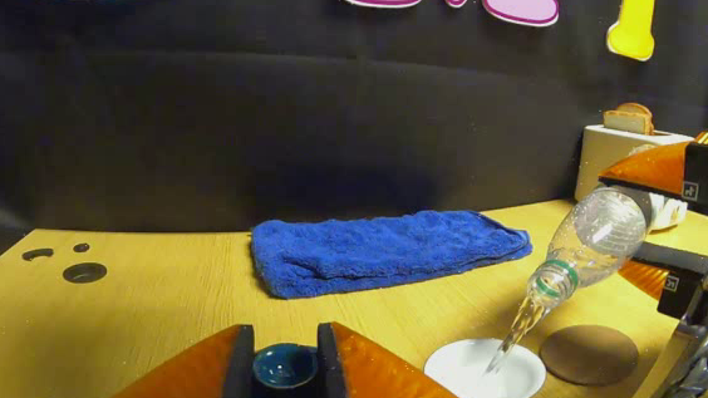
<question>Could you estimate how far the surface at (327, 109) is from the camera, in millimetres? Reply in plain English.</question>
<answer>Its depth is about 471 millimetres.</answer>
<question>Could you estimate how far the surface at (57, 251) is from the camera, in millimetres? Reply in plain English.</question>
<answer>Its depth is about 426 millimetres.</answer>
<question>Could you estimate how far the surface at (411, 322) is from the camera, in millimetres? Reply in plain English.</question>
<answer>Its depth is about 383 millimetres.</answer>
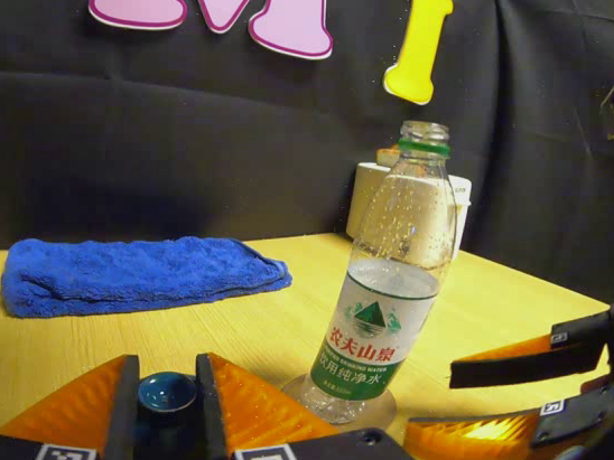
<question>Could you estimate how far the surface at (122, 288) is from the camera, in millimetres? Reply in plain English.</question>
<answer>Its depth is about 339 millimetres.</answer>
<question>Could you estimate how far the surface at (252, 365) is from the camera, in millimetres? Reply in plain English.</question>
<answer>Its depth is about 302 millimetres.</answer>
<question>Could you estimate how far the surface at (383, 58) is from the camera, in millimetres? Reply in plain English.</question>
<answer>Its depth is about 559 millimetres.</answer>
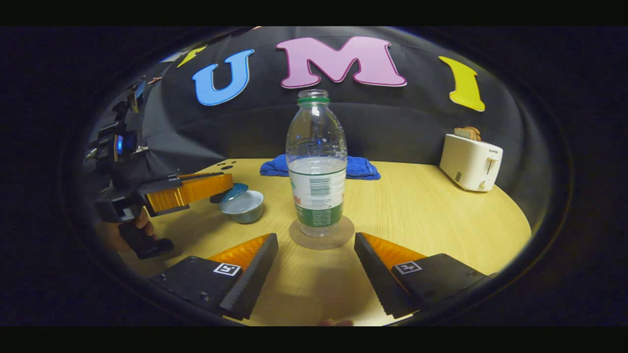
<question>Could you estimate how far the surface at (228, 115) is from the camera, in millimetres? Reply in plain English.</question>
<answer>Its depth is about 503 millimetres.</answer>
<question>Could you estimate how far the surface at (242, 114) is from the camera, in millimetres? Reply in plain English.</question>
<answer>Its depth is about 515 millimetres.</answer>
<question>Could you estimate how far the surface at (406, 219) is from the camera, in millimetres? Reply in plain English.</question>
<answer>Its depth is about 250 millimetres.</answer>
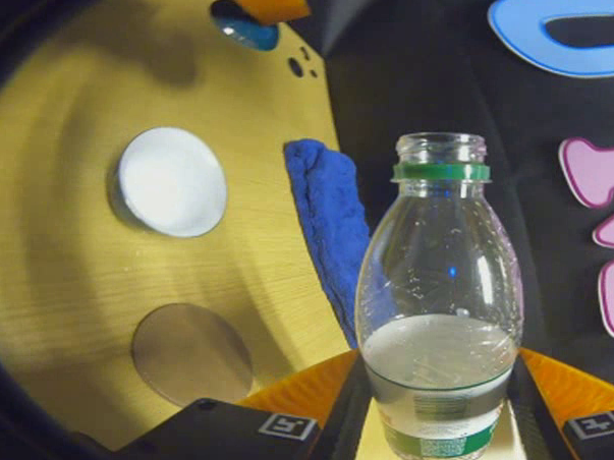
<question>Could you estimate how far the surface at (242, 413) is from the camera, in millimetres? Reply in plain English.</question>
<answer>Its depth is about 85 millimetres.</answer>
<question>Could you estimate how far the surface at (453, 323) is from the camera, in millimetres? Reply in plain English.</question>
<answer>Its depth is about 91 millimetres.</answer>
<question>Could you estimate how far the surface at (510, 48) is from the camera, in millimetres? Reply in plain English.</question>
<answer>Its depth is about 366 millimetres.</answer>
